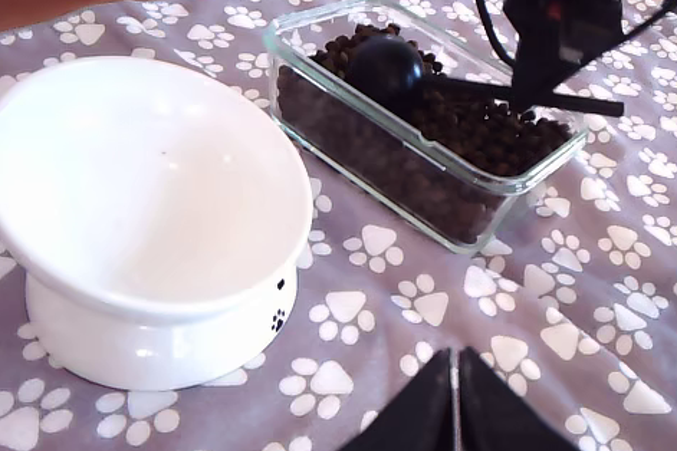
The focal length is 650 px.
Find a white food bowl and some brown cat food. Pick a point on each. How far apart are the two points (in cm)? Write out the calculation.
White food bowl: pixel (128, 198), depth ≈ 29.4 cm
Brown cat food: pixel (487, 132), depth ≈ 40.6 cm
Offset in the image plane ≈ 17.8 cm
Depth offset = 40.6 − 29.4 = 11.2 cm
Total distance = √(offset in the image plane² + depth offset²) = √(17.8² + 11.2²) = 21.0 cm
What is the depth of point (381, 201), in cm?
38.5
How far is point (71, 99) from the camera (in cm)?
27.8
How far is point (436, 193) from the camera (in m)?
0.357
